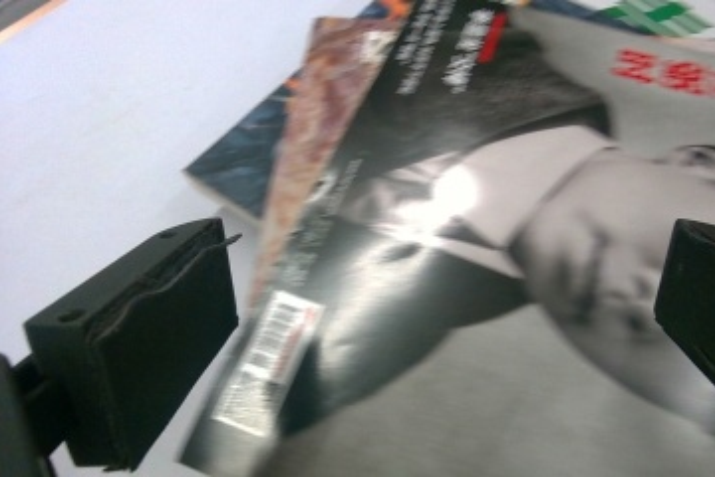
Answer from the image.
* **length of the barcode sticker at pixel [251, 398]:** 3.9 centimeters
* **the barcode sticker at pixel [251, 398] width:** 1.7 centimeters
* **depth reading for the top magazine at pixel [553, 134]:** 16.5 centimeters
